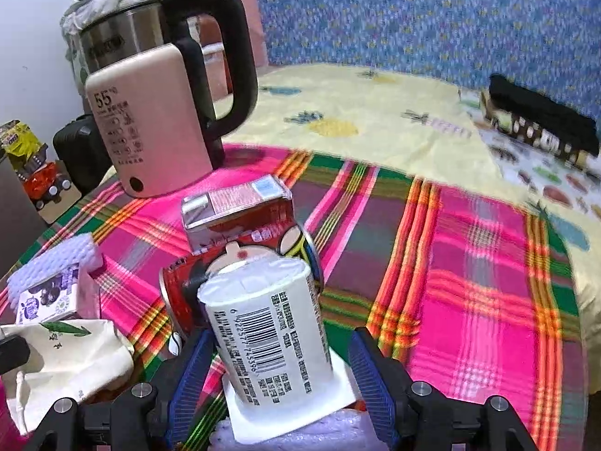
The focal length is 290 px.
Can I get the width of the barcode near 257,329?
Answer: 1.2 cm
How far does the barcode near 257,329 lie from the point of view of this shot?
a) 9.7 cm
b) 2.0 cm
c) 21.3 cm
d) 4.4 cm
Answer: a
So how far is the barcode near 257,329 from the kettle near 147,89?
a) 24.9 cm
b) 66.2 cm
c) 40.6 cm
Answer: a
